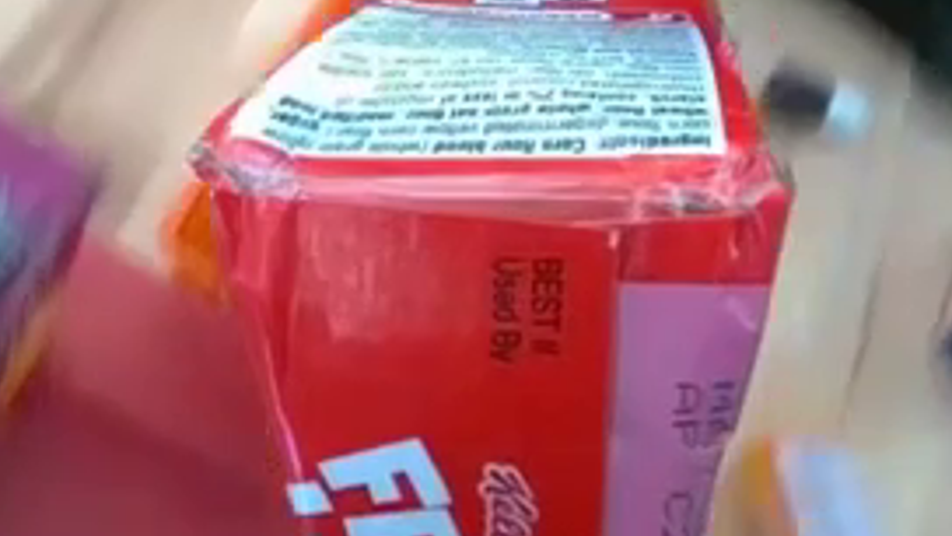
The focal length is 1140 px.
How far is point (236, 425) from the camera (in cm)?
31.8
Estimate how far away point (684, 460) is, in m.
0.077
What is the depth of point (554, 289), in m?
0.073
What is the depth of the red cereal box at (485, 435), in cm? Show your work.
Actual size ≈ 3.1 cm
Endpoints: (293, 471), (744, 387)
Apparent size = √((744 − 293)² + (471 − 387)²) = 459 px
Depth = focal length × actual size / apparent size = 1140 × 3.1 / 459 = 7.7 cm
